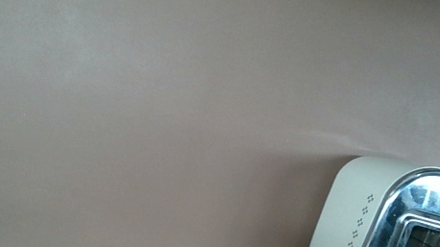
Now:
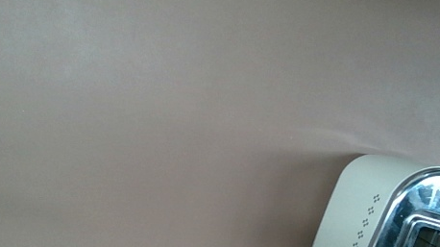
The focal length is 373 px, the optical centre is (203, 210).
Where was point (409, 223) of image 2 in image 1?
[402, 222]
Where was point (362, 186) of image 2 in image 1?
[357, 187]
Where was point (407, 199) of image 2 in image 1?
[400, 199]
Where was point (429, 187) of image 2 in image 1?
[421, 187]
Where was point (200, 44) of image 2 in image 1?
[198, 49]
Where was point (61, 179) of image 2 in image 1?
[62, 181]
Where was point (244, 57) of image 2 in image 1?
[241, 61]
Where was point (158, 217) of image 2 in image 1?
[157, 219]
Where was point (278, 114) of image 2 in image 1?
[274, 117]
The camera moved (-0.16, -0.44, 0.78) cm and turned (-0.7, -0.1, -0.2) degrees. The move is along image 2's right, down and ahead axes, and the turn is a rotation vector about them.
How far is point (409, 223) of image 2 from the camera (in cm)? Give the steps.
In image 1: (402, 222)
Lens distortion: small
Corrected for the turn = (402, 222) rotated by (0.7, 0.1, 0.2) degrees = (403, 218)
Disparity in x = 403 - 409 = -6 px, too small to triangulate
Estimated depth ≈ 33.6 cm
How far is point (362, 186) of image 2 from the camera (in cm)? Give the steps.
In image 1: (357, 187)
Lens distortion: small
Corrected for the turn = (357, 187) rotated by (0.7, 0.1, 0.2) degrees = (358, 183)
Disparity in x = 358 - 362 = -4 px, too small to triangulate
Estimated depth ≈ 40.7 cm
